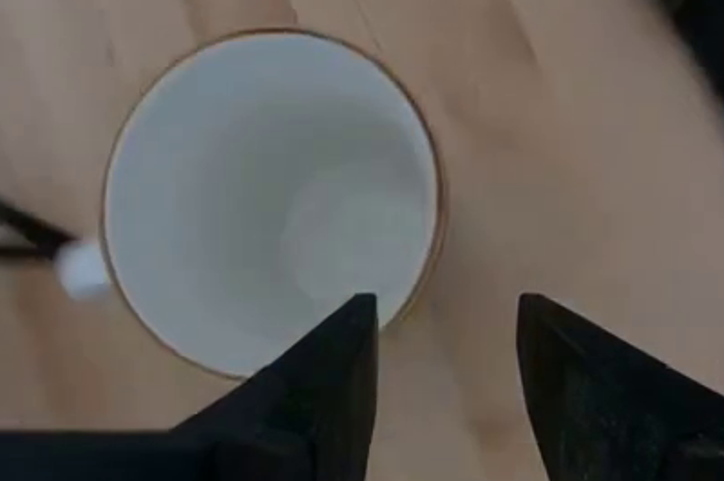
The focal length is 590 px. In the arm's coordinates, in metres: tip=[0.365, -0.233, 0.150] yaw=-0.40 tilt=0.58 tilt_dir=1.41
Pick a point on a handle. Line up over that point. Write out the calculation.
Handle: at (80, 264)
Spot straight below the gripper: (483, 341)
Error right in the picture ≈ -0.120 m
Error up in the picture ≈ 0.021 m
Picture right, in the arm's axes = (cos(yaw), sin(yaw)) = (cos(-0.40), sin(-0.40)) = (0.921, -0.389)
Picture up, in the arm's axes = (-sin(yaw), cos(yaw)) = (0.389, 0.921)
Move = error right × picture right + error up × picture up = -0.120 × (0.921, -0.389) + 0.021 × (0.389, 0.921) = (-0.102, 0.066) m
Target = tip + move = (0.365, -0.233) + (-0.102, 0.066) = (0.263, -0.167) m
Distance to move = √((-0.102)² + 0.066²) = 0.121 m
Lined up before the move (within 0.02 m)? 0.121 ≥ 0.02, so no
